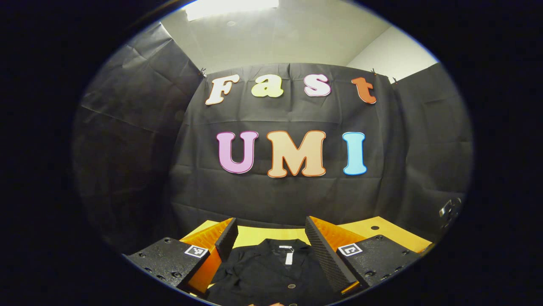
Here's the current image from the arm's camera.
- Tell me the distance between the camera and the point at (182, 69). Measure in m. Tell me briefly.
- 0.647 m or so.
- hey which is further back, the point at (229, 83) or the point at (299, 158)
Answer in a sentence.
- The point at (229, 83) is further away.
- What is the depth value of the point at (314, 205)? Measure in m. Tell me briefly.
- Maybe 0.725 m.
